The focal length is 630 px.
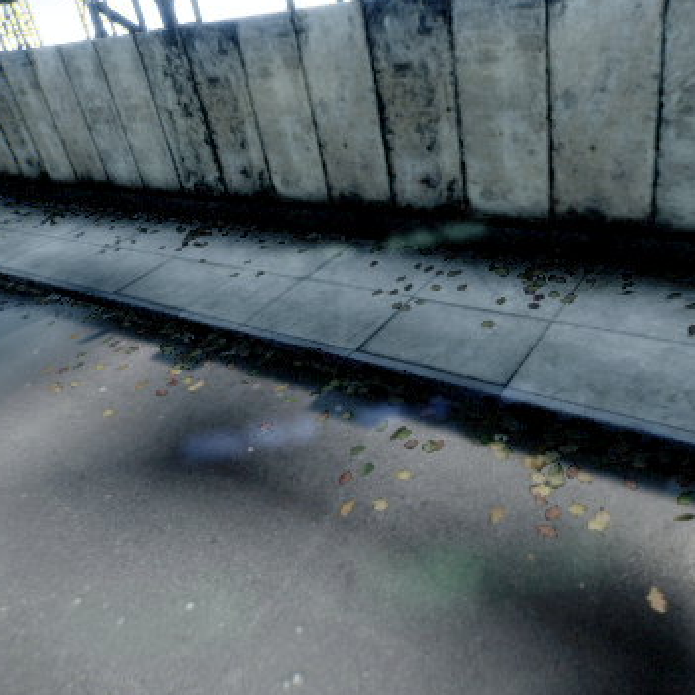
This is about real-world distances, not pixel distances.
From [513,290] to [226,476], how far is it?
4.20 m

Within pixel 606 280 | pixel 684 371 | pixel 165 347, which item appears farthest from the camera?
pixel 165 347

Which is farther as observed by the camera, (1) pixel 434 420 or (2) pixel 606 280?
(2) pixel 606 280

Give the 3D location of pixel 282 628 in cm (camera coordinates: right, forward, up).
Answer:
(-48, 480, -208)

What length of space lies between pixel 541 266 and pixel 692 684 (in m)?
5.40

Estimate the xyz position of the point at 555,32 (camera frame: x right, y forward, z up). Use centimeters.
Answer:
(235, 697, 355)

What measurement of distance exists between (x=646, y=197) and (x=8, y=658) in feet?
25.5

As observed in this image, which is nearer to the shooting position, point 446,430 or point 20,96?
point 446,430

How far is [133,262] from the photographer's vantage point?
440 inches

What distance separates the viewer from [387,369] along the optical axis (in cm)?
709

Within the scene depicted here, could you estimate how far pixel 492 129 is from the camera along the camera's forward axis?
8.02m

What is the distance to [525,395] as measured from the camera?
6225 mm

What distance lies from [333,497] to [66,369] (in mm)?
4849

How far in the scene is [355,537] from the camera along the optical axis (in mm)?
5388

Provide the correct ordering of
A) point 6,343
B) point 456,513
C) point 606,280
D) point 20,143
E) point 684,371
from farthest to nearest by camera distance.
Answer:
point 20,143
point 6,343
point 606,280
point 684,371
point 456,513

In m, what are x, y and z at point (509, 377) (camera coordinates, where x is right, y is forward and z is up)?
(1.67, 6.51, -0.30)

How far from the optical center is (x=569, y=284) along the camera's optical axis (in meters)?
7.87

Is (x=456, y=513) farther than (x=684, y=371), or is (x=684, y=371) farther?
(x=684, y=371)

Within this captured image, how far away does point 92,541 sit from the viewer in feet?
19.4

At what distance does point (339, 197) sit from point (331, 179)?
0.31 meters

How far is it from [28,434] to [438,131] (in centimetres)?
643

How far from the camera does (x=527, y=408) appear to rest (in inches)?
243

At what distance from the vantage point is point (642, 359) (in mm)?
6361
